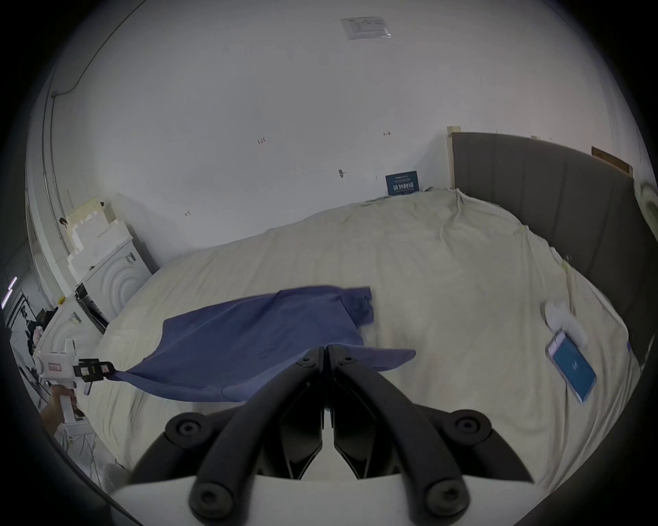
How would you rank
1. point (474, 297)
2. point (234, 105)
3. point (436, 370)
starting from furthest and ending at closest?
1. point (234, 105)
2. point (474, 297)
3. point (436, 370)

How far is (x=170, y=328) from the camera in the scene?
477mm

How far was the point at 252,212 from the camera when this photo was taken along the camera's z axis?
1026 millimetres

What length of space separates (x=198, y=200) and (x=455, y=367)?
1.355 m

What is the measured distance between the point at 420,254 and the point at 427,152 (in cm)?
71.2

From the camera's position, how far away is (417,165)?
877 millimetres

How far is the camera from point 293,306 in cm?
43.1

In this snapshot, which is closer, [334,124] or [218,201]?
[334,124]

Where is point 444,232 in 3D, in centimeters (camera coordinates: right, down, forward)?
(35.2, -9.5, 52.6)

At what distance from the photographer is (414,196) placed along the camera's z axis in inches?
32.75

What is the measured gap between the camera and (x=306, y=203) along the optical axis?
100.5 centimetres

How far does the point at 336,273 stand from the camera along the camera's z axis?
0.523 meters

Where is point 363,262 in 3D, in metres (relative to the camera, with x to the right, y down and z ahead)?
(0.093, -0.002, 0.525)

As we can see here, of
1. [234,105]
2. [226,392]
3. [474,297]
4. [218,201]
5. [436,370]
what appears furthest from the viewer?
[218,201]

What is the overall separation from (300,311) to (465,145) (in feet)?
3.013

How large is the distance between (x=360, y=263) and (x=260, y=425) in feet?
1.629

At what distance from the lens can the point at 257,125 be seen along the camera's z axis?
768 millimetres

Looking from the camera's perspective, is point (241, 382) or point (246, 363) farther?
point (246, 363)

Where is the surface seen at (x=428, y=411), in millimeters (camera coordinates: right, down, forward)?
(36, 53, 51)

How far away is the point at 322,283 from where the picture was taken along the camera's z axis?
0.502 metres

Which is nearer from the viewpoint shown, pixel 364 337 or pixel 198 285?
pixel 364 337

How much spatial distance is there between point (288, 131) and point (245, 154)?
0.824 feet

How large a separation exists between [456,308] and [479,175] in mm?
627
